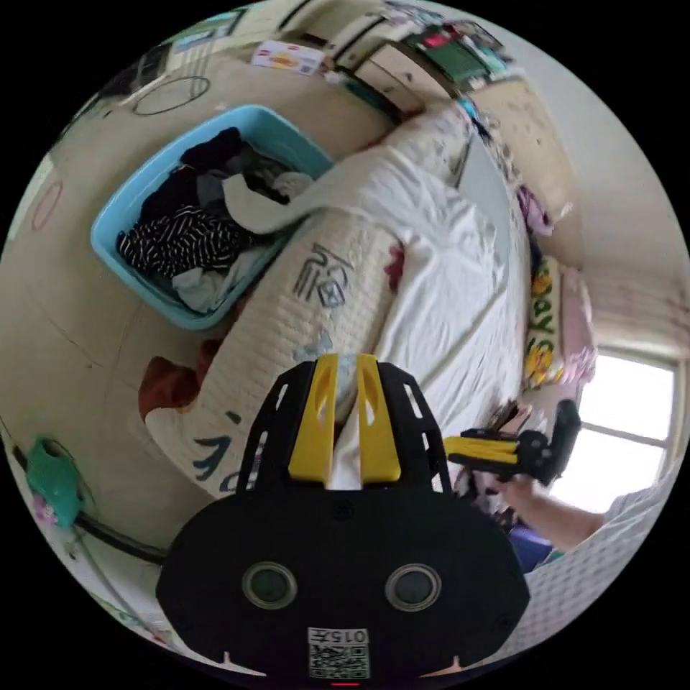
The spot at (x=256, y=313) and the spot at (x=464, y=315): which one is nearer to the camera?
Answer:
spot at (x=256, y=313)
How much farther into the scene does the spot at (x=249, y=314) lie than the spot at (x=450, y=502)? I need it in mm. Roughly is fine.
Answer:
177
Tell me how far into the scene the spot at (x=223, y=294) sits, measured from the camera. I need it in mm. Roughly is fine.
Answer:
395
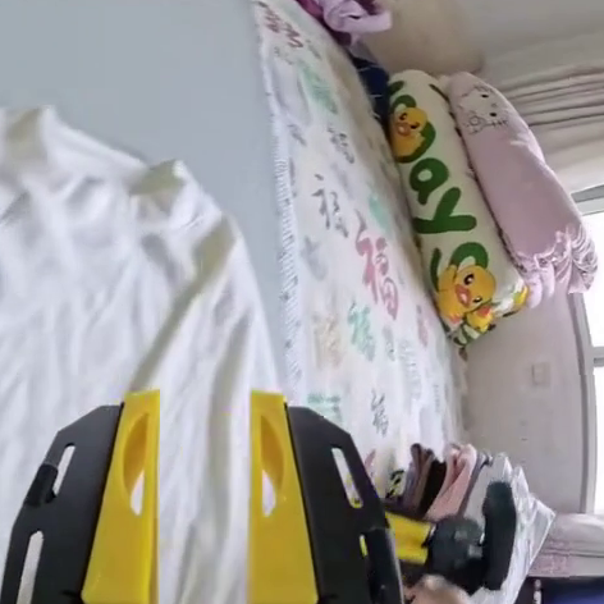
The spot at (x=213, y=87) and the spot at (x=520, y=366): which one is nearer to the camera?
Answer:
spot at (x=213, y=87)
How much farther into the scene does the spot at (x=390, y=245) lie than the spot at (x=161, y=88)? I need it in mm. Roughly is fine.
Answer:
530
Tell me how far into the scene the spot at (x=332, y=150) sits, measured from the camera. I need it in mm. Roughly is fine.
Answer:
759
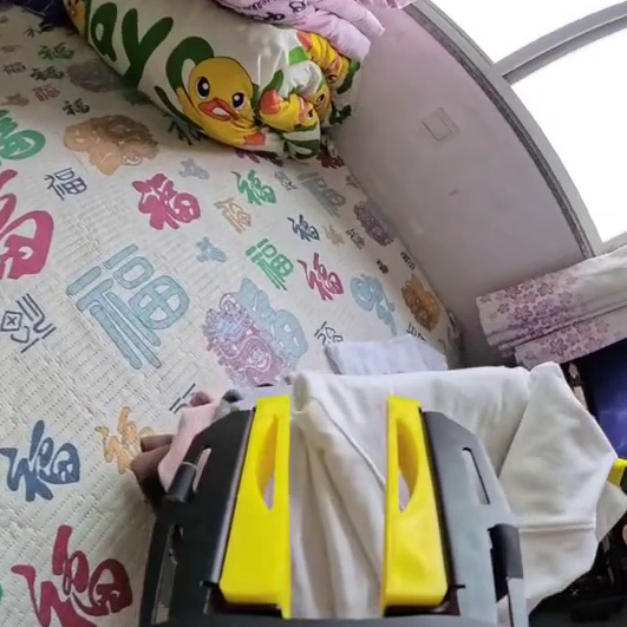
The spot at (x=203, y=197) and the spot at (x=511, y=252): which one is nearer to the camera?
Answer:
spot at (x=203, y=197)
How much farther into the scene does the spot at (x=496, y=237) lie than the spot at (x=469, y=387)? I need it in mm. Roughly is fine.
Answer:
642
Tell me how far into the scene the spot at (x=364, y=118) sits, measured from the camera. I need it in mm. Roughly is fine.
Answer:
978
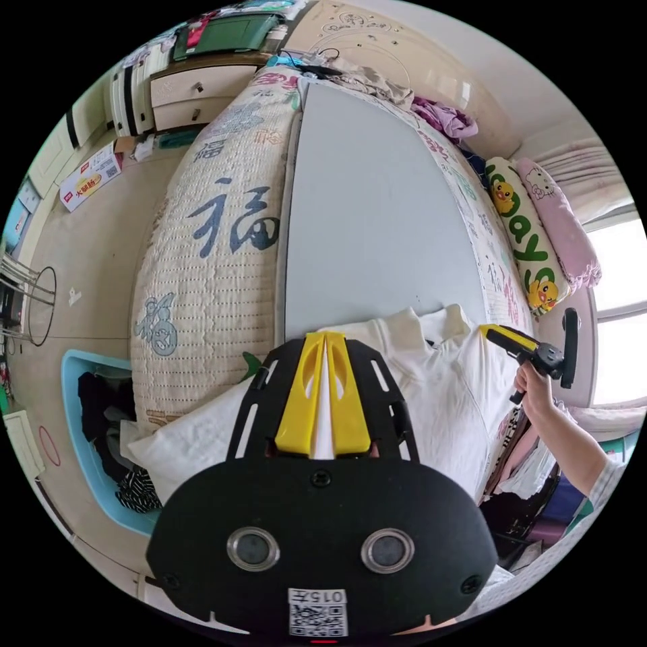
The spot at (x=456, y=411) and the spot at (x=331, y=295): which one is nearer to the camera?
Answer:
spot at (x=331, y=295)
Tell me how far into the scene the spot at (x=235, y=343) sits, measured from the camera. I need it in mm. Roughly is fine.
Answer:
172
